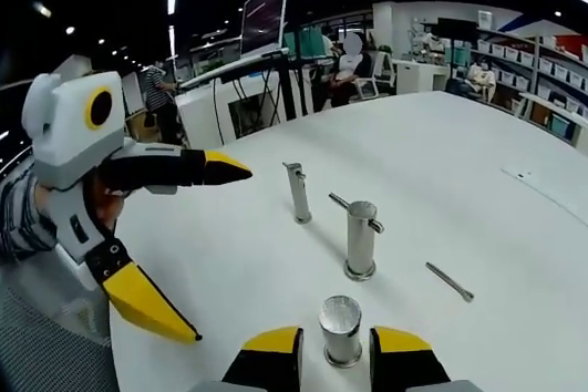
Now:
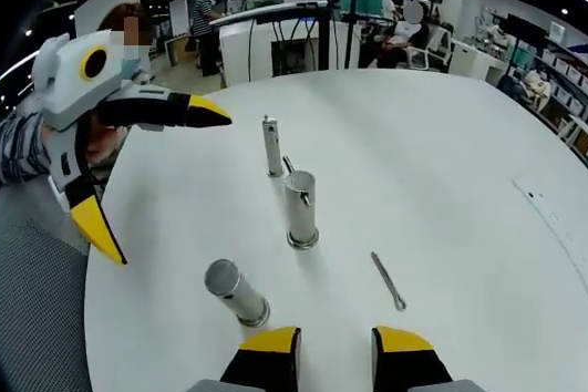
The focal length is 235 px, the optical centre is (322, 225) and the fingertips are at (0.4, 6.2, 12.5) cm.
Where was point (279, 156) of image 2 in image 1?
[306, 202]
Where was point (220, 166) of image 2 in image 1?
[243, 224]
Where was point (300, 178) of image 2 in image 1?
[362, 207]
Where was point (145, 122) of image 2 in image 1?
[156, 184]
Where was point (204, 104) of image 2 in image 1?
[220, 158]
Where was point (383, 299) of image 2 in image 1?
[453, 297]
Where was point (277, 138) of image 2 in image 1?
[303, 183]
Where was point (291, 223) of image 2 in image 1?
[349, 257]
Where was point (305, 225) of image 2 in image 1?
[364, 256]
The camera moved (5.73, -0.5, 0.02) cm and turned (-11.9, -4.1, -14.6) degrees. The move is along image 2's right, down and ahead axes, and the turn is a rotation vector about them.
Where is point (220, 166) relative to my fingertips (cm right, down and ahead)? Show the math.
Same point in image 1: (243, 224)
Lens distortion: too large to triangulate
Estimated depth ≈ 25.2 cm
Right of the camera ≈ -12.0 cm
Down from the camera ≈ -6.9 cm
Offset = (right, down, depth) - fingertips = (-12.0, -6.9, 25.2) - (0.4, 6.2, 12.5) = (-12.4, -13.1, 12.7) cm
Between the fingers? no
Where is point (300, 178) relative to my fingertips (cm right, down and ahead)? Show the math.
Same point in image 1: (362, 207)
Lens distortion: small
Without the rotation = (362, 207) rotated by (11.9, 4.1, 14.6) degrees = (391, 170)
Parallax in x = 391 - 300 = 91 px
Pixels from centre = 391 - 322 = 69 px
Depth = (focal length * move right - pixels from centre * move ahead) / parallax = (235 * 5.73 - 69 * 0.02) / 91 = (1346.55 - 1.38) / 91 = 1345.17 / 91 = 14.8 cm
Right of the camera = (x - centre x) * depth / focal length = (300 - 322) * 14.8 / 235 = -1.4 cm
Down from the camera = (y - centre y) * depth / focal length = (178 - 225) * 14.8 / 235 = -3.0 cm
Offset = (right, down, depth) - fingertips = (-1.4, -3.0, 14.8) - (0.4, 6.2, 12.5) = (-1.8, -9.2, 2.3) cm
Between the fingers? no
